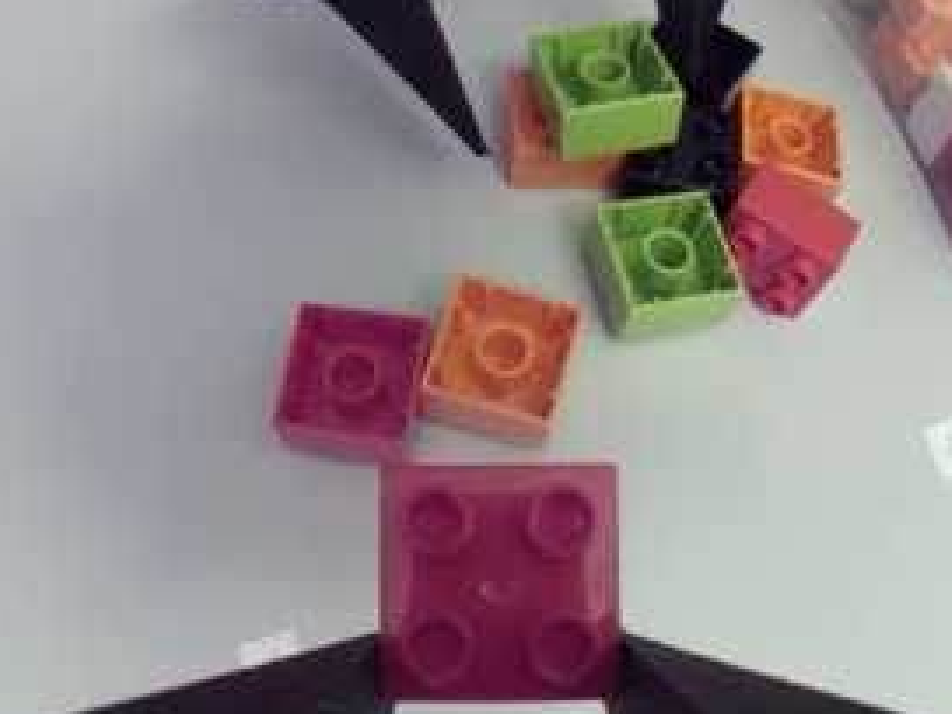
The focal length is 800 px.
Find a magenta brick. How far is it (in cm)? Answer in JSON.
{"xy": [502, 575], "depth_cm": 9.8}
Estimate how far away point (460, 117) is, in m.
0.180
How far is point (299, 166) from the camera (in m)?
0.222
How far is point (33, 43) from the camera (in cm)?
23.5
